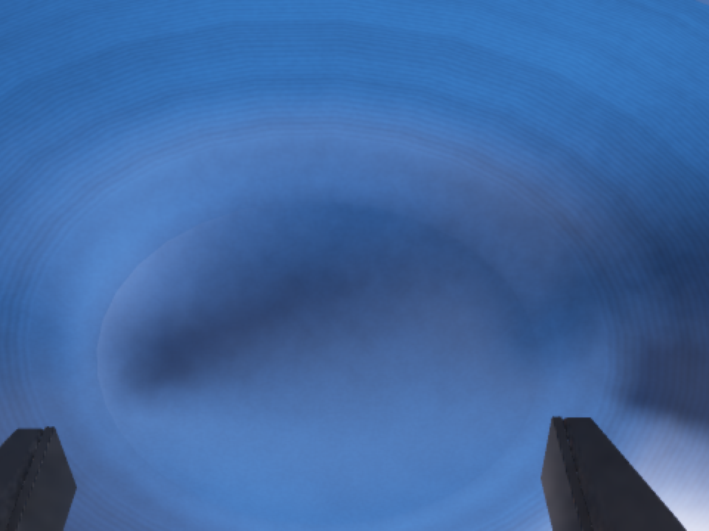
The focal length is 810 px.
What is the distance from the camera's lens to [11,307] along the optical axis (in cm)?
13.2

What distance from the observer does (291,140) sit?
116 millimetres

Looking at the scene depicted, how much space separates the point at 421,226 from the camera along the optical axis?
12.6 centimetres

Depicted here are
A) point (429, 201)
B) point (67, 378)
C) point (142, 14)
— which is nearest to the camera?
point (142, 14)

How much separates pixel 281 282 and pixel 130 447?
0.164 feet

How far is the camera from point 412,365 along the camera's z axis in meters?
0.143

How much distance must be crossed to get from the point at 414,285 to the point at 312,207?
2.2 centimetres

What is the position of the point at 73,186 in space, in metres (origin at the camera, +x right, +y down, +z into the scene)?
(-0.041, -0.011, 0.117)

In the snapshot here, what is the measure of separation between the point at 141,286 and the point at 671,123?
0.083 meters

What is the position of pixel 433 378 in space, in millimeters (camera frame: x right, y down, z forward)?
(14, 20, 145)

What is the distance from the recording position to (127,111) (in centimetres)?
10.6

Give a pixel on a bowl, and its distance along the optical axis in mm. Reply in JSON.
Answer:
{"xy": [353, 255], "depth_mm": 129}

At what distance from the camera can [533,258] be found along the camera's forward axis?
129 mm

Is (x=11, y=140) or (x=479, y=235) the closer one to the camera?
(x=11, y=140)

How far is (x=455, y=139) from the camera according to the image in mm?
113

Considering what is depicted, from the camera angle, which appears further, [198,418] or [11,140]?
[198,418]

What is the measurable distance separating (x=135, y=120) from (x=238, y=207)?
2.2 centimetres

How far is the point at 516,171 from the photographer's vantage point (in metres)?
0.116
